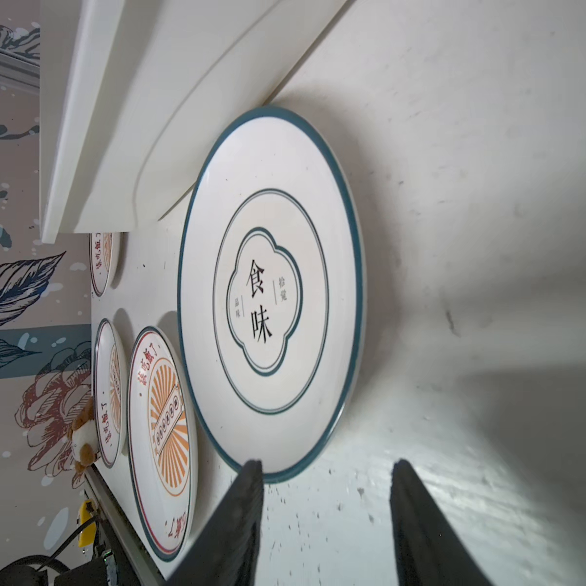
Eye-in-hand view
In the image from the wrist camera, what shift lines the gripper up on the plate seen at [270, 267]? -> left: 2.9 cm and up: 1.4 cm
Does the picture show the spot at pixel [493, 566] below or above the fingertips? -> below
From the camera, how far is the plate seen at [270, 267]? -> ~18.5 cm
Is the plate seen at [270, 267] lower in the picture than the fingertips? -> no
